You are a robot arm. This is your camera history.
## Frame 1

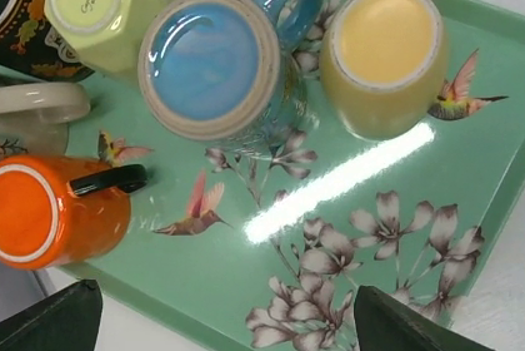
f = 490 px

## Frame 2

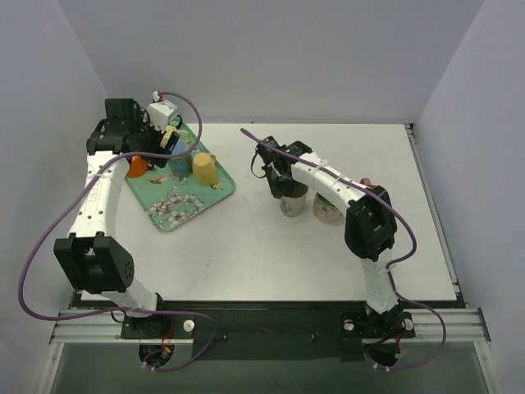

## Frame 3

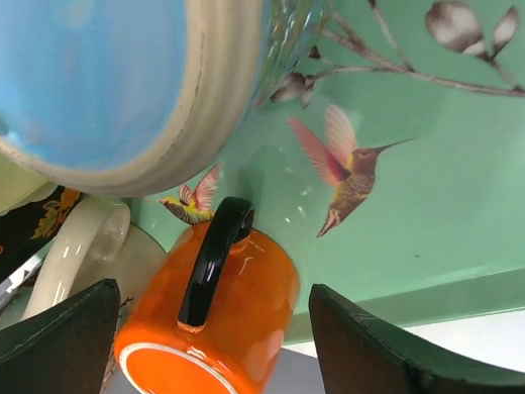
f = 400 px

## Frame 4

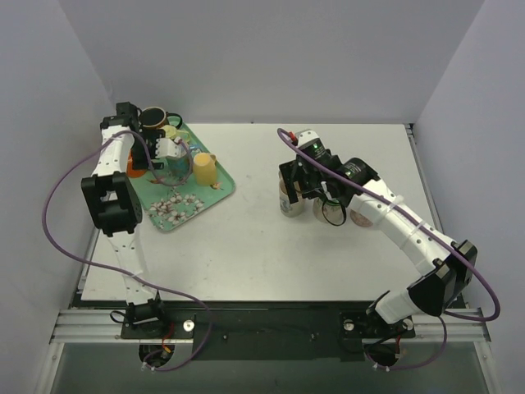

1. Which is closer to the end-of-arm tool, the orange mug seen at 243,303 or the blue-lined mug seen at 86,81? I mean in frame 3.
The orange mug.
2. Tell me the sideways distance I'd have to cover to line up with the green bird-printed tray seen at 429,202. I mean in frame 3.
10.0 centimetres to the right.
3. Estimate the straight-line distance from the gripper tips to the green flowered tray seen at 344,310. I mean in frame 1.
Around 24.6 centimetres.
